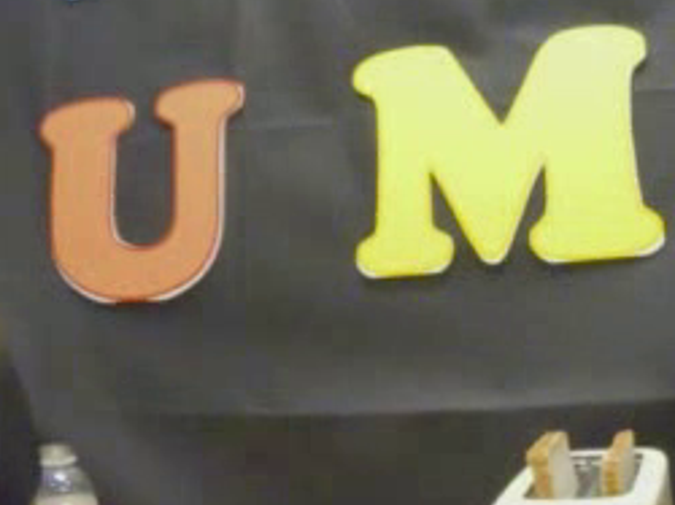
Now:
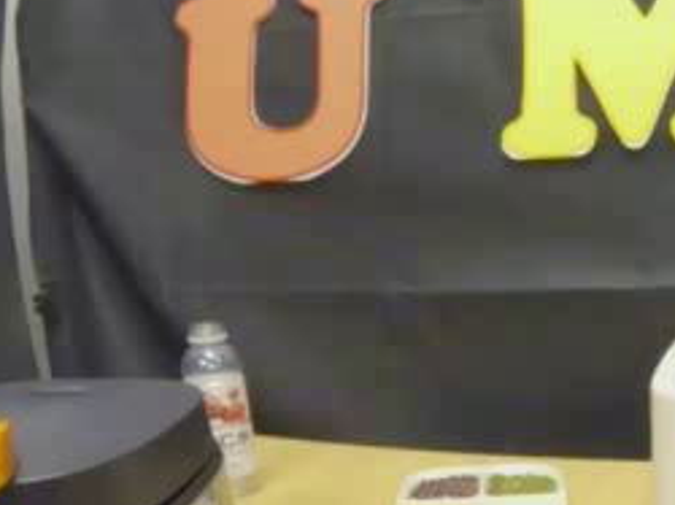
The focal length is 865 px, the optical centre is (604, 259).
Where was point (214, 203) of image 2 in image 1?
[77, 323]
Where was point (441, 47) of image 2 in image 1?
[296, 160]
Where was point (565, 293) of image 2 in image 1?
[425, 414]
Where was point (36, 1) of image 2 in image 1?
out of view
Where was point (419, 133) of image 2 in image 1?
[274, 251]
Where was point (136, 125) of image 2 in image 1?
[2, 242]
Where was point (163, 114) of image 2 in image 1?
[28, 231]
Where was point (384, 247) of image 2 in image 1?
[243, 367]
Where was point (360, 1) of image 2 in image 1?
[216, 113]
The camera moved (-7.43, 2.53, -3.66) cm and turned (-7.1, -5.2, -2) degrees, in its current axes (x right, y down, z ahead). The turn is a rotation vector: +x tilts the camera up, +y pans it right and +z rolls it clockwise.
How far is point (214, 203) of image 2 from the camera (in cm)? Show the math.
Match in image 1: (77, 323)
Lens distortion: too large to triangulate
Estimated depth ≈ 110.5 cm
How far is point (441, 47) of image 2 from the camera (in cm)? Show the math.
Match in image 1: (296, 160)
Lens distortion: too large to triangulate
Estimated depth ≈ 105.3 cm
